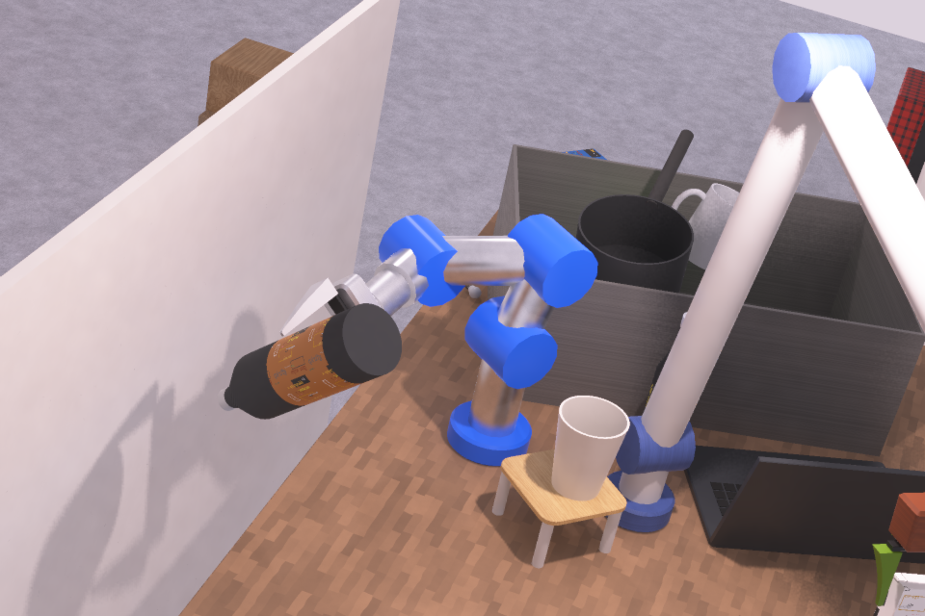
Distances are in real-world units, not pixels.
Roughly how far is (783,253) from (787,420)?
1.318 ft

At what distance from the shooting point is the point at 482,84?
559.8 cm

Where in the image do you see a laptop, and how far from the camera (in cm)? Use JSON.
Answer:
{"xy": [798, 501], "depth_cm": 213.7}

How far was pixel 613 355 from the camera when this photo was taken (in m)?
2.386

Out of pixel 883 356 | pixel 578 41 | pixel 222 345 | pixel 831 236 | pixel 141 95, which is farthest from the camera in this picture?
pixel 578 41

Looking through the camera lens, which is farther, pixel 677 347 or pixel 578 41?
pixel 578 41

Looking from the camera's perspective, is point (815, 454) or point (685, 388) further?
point (815, 454)

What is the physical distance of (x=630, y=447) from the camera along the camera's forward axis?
85.34 inches

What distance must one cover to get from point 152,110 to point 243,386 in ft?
10.151

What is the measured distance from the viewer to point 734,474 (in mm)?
2347

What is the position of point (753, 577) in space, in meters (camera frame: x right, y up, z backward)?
(0.385, -0.357, -2.178)

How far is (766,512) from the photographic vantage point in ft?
7.067

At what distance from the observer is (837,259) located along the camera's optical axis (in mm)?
2751

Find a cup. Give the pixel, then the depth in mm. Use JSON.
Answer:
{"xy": [586, 445], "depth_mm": 2053}

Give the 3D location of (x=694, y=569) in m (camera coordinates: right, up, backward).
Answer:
(0.306, -0.345, -2.169)

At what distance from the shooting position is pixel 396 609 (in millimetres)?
1999

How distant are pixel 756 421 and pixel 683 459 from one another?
0.309m

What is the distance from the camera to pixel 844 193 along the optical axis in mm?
5380

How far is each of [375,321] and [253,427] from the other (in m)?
0.963
